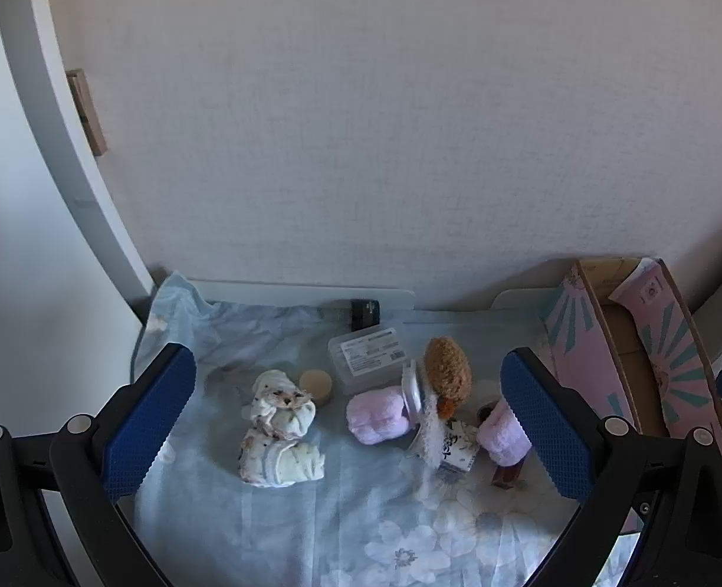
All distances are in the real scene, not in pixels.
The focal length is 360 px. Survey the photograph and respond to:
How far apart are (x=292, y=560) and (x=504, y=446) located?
210mm

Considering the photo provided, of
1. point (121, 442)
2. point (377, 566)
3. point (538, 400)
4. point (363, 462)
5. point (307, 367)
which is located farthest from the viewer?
point (307, 367)

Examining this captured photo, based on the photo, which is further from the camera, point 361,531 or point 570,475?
point 361,531

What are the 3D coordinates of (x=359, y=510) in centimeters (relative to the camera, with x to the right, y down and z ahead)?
(0.0, 18.8, 27.5)

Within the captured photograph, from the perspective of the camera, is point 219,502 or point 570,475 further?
point 219,502

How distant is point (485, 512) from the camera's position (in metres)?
0.28

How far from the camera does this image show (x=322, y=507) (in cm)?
27.6

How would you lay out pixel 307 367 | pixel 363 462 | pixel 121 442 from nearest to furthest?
pixel 121 442
pixel 363 462
pixel 307 367

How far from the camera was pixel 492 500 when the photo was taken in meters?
0.28

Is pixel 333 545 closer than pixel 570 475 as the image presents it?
No

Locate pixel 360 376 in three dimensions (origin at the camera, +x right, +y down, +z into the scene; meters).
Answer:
(0.000, 0.083, 0.357)

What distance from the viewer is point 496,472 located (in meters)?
0.30

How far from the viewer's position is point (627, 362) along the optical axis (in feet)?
1.26

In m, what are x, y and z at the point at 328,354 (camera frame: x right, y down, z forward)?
(-0.034, 0.064, 0.380)

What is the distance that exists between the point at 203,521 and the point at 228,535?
0.083 ft

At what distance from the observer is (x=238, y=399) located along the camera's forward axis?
0.35 meters

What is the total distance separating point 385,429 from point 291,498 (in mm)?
105

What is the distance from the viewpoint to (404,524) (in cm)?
26.9

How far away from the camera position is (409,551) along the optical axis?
0.25 metres

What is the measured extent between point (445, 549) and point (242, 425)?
221mm

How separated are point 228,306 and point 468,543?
35.6 centimetres

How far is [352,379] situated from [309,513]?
139 millimetres

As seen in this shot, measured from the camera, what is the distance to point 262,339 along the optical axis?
388 millimetres
